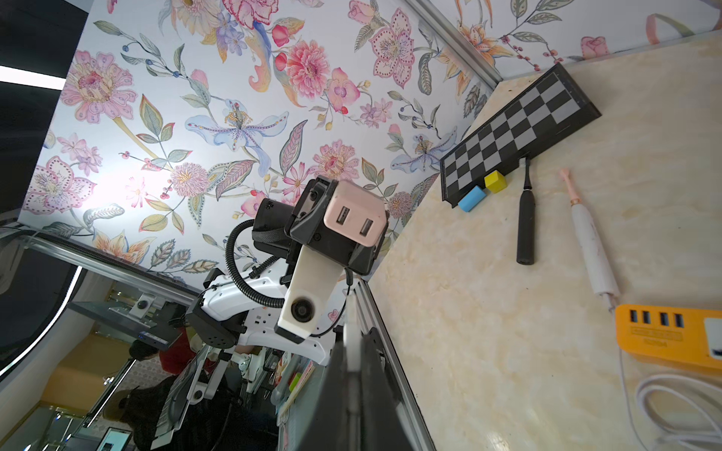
the yellow block at (495, 182) distance from point (396, 284): 35 cm
the white toothbrush at (589, 241) distance from the pink charger at (354, 219): 37 cm
the blue block at (472, 198) distance from the black toothbrush at (525, 219): 14 cm
point (102, 303) distance from point (531, 424): 95 cm
